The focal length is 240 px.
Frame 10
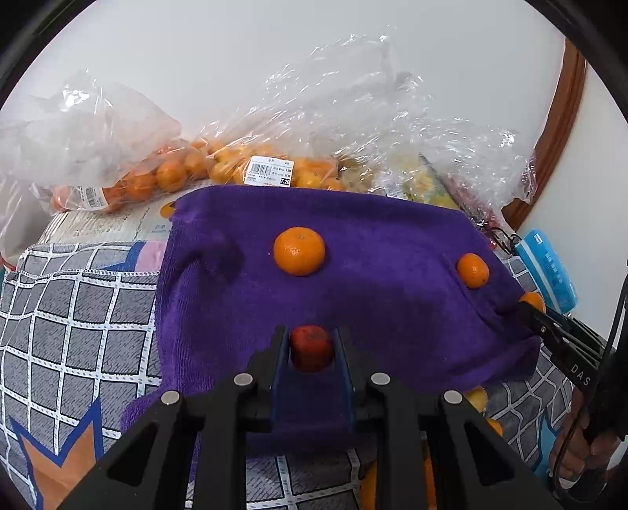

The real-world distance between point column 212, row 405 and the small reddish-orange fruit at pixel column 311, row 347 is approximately 0.06 metres.
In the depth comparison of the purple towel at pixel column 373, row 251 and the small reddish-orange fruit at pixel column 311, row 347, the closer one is the small reddish-orange fruit.
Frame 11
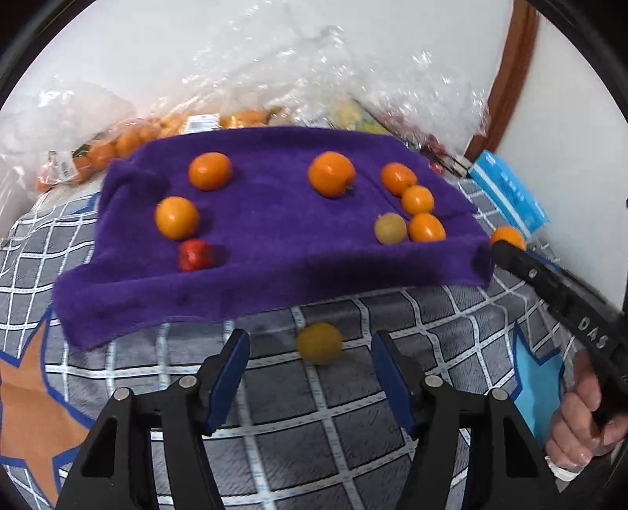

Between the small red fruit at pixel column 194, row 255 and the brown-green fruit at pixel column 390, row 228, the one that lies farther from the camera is the brown-green fruit.
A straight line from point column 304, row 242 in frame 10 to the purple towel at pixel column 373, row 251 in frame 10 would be 0.09 metres long.
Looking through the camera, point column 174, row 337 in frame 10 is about 0.11 metres away.
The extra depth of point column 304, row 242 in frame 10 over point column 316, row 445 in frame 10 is 0.09 metres.
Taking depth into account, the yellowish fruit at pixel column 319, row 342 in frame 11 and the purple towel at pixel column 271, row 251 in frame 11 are 0.08 metres apart.
